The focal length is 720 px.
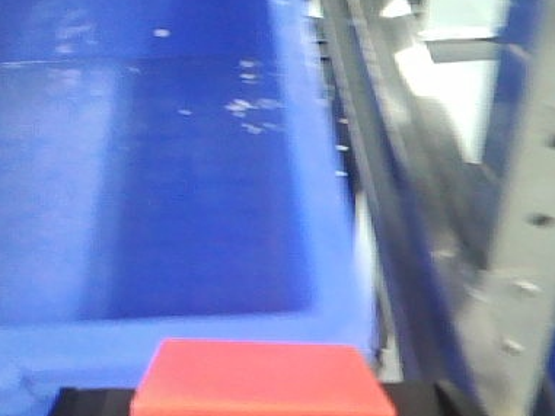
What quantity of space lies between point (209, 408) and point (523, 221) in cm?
36.5

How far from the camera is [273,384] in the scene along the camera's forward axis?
0.092m

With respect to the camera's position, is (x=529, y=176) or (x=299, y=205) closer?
(x=299, y=205)

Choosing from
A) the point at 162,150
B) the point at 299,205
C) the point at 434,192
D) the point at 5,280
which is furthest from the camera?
the point at 162,150

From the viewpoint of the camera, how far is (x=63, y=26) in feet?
2.114

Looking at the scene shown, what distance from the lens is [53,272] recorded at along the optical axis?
0.484m

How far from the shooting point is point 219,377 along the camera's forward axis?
9.3cm

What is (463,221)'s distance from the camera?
19.34 inches

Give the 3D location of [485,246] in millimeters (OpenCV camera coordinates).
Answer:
(125, 24, 439)

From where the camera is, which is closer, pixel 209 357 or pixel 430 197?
pixel 209 357

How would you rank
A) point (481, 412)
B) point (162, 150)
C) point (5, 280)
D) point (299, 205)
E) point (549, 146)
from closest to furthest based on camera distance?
point (481, 412) < point (299, 205) < point (549, 146) < point (5, 280) < point (162, 150)

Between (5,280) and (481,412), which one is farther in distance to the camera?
(5,280)

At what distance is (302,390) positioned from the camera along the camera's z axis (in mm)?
91

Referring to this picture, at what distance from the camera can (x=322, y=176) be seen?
0.976 ft

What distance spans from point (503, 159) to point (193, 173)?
244 mm

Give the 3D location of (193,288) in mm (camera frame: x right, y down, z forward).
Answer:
(-57, 54, 476)

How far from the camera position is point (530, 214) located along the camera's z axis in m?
0.414

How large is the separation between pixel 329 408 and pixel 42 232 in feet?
1.510

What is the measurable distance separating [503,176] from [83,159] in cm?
32.3

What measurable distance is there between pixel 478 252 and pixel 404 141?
0.145 m

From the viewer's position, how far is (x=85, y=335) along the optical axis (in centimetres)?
23.9

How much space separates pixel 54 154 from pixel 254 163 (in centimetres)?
16.0

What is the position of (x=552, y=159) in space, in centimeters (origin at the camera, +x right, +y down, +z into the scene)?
(14.7, -2.6, 39.4)
